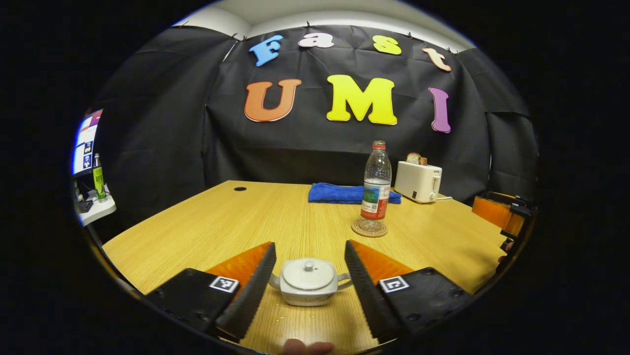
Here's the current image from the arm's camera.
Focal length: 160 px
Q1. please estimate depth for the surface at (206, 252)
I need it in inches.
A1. 8.4 in

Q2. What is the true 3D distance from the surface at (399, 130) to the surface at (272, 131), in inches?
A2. 24.3 in

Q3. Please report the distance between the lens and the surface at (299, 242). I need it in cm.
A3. 29.6 cm

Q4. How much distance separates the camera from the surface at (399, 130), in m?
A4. 0.642 m

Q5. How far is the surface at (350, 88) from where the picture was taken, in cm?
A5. 63.7 cm

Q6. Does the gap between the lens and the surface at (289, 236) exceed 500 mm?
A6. nope

